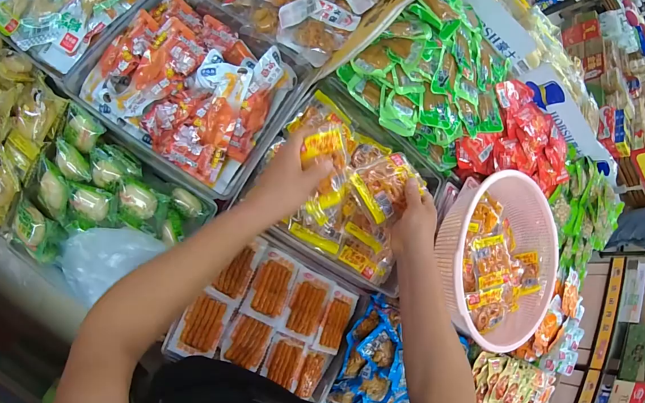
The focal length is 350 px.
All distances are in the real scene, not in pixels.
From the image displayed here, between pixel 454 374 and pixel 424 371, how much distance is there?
0.118 ft

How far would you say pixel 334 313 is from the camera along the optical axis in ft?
1.958

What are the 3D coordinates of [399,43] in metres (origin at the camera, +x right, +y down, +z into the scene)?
(0.112, -0.247, 0.496)

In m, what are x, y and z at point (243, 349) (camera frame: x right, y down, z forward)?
(-0.129, 0.229, 0.506)

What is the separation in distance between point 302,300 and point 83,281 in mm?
368

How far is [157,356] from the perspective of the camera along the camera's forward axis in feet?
1.499

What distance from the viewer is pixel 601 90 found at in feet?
6.331

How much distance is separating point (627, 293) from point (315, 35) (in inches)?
84.19

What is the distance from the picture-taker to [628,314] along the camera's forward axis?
4.280 ft

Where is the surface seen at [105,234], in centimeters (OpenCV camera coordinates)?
(-30.4, 4.2, 41.9)

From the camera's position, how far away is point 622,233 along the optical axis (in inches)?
80.90

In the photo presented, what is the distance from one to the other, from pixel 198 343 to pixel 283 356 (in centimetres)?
14.6

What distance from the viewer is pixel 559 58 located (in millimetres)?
882

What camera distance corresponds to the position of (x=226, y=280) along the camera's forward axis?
0.523 m

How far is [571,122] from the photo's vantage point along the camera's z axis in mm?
650

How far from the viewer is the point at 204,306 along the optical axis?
1.624ft

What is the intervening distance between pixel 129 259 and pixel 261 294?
212mm
